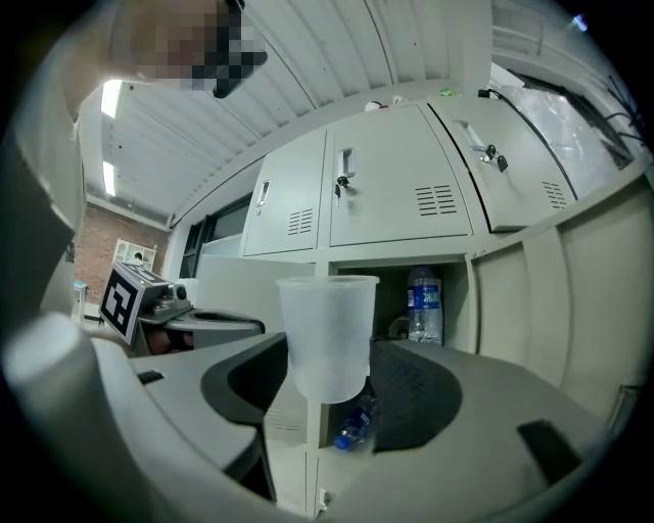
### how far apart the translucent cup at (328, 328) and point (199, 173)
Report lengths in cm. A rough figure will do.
~288 centimeters.

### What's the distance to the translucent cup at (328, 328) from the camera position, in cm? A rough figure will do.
~7 centimeters.

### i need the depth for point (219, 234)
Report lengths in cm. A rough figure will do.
~234 centimeters.

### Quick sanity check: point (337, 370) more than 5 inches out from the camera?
Nope.

